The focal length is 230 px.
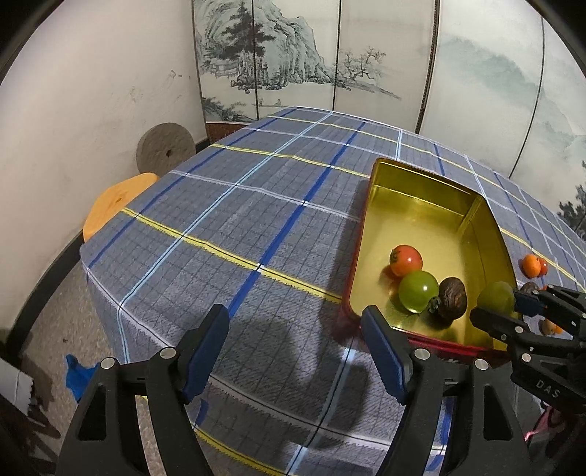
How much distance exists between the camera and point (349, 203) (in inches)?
11.08

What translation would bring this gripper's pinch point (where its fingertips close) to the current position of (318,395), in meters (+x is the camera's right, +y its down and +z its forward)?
(0.018, 0.071, 0.005)

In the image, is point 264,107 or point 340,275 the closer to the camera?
point 340,275

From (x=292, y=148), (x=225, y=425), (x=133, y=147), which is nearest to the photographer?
(x=225, y=425)

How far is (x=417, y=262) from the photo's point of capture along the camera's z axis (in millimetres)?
186

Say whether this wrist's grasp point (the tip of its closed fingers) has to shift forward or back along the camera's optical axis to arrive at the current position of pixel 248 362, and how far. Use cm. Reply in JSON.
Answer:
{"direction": "forward", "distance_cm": 2.1}

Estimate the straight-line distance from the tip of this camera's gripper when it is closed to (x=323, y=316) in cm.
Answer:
6.1

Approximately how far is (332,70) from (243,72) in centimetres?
56.2

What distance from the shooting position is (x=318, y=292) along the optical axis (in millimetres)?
197

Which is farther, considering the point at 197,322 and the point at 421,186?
the point at 421,186

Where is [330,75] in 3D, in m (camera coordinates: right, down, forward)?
(0.194, -0.894, 0.905)

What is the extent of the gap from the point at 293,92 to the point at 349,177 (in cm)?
107.3

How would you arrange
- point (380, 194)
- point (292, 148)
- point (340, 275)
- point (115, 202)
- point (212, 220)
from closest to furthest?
point (340, 275) < point (212, 220) < point (380, 194) < point (292, 148) < point (115, 202)

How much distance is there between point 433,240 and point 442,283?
0.296 ft

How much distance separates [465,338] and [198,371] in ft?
0.734

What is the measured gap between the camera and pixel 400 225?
0.255m

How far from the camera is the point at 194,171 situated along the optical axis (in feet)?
1.103

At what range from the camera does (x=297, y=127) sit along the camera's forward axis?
1.555 ft

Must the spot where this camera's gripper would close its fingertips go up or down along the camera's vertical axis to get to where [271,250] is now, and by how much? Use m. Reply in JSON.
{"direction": "up", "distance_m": 0.032}

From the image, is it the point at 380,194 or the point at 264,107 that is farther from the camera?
the point at 264,107

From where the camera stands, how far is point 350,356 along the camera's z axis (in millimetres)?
157

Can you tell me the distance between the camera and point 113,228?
248 millimetres

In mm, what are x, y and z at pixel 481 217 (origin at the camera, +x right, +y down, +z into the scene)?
(265, -43, 233)

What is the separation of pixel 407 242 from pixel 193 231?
0.248 metres

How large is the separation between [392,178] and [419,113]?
732 mm

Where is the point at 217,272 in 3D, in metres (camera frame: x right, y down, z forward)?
(-0.073, 0.024, 0.208)

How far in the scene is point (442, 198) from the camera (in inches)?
10.71
